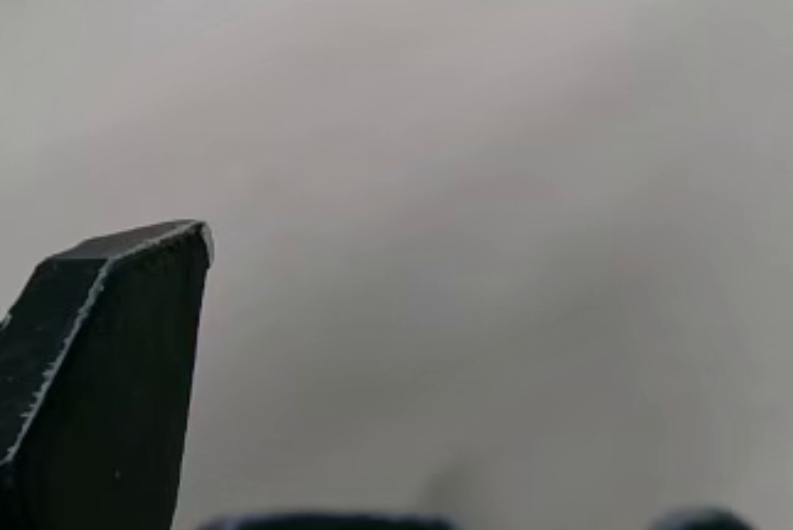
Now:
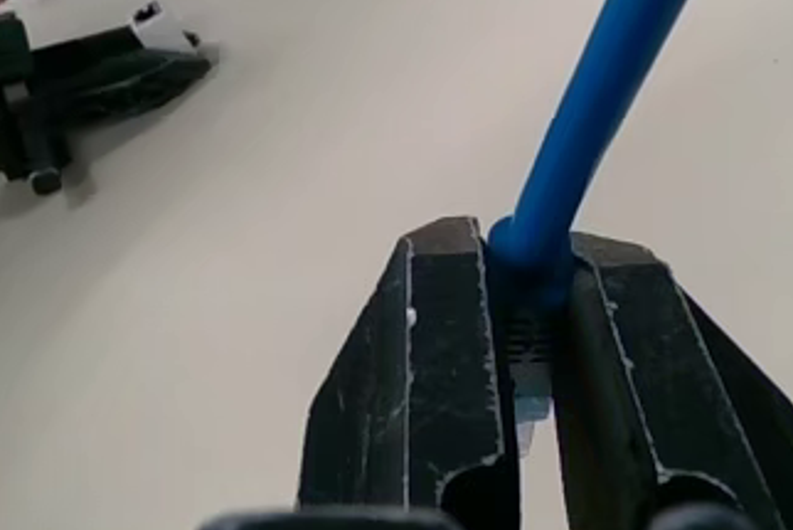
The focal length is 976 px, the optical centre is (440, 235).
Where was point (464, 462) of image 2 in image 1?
on the gripper
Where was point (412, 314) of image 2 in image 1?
on the gripper
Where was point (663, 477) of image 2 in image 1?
on the gripper
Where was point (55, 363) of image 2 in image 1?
out of view
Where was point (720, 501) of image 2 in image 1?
on the gripper
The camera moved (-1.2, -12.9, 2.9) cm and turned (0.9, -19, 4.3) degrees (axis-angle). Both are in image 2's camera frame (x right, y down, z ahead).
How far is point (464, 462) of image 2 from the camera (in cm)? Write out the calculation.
Match in image 1: it moves with the camera, so can't triangulate
Depth ≈ 6.5 cm
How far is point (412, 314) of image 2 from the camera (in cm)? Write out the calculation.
Match in image 1: it moves with the camera, so can't triangulate
Depth ≈ 7.8 cm
